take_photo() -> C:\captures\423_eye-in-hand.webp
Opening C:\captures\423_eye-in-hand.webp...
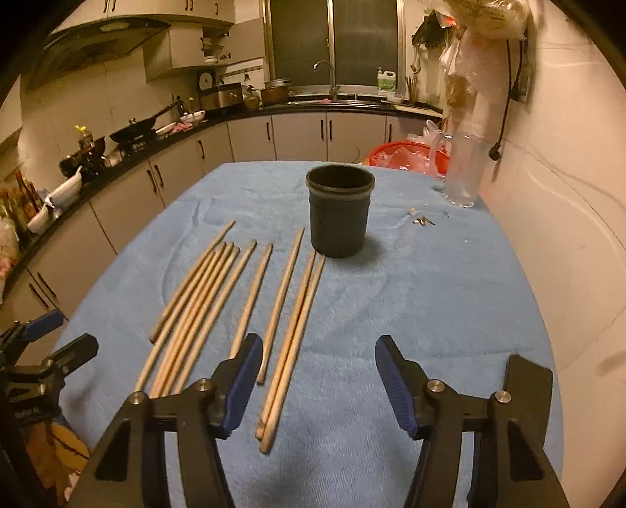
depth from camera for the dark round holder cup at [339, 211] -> 25.6 cm
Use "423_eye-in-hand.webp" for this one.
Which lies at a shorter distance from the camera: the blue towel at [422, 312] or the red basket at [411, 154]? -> The blue towel
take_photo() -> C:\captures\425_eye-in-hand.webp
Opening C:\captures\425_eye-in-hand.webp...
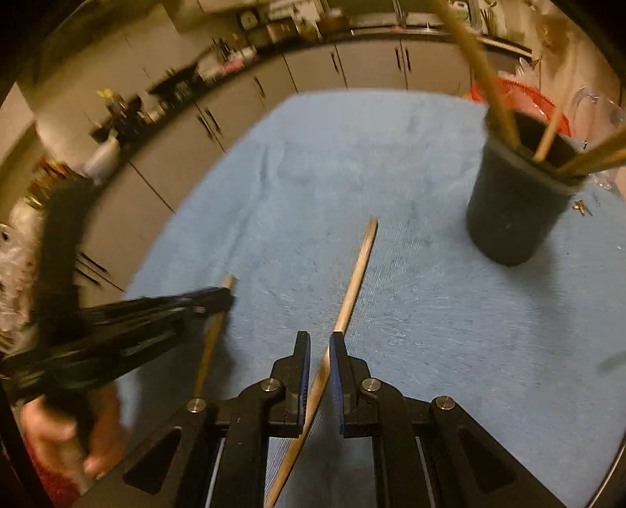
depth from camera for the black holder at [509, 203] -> 10.5 cm
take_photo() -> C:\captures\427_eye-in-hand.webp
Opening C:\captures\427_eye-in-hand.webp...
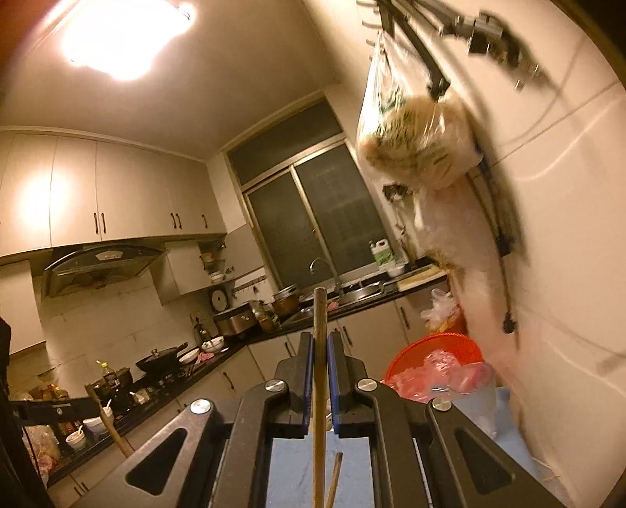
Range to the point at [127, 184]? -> 118.8 cm
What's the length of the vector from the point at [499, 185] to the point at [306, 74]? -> 193.9 cm
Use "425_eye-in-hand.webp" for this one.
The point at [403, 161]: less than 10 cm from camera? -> No
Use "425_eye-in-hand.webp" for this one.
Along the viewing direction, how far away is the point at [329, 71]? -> 103.4 cm
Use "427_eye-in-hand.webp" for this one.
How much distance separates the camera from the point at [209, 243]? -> 214.3 cm
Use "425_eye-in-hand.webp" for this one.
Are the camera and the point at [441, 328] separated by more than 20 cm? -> No
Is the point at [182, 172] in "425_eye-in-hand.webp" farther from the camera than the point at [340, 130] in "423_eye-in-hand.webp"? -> No
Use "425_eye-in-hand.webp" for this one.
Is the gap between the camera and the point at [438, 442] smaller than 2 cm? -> No
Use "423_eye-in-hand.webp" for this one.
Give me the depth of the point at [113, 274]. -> 30.2 cm
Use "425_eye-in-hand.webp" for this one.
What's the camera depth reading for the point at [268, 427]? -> 6.4 cm
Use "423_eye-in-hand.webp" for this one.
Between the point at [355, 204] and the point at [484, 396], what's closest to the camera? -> The point at [484, 396]
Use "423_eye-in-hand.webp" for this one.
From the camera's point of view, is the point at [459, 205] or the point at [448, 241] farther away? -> The point at [459, 205]
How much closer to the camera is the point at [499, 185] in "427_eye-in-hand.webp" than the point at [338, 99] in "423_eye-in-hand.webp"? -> 114.4 cm
